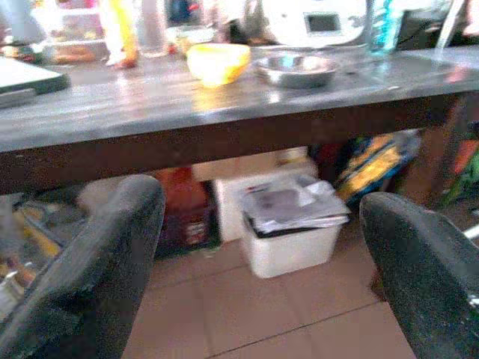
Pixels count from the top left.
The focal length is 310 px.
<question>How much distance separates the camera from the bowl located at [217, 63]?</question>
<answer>507 mm.</answer>
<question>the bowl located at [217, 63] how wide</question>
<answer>106 mm.</answer>
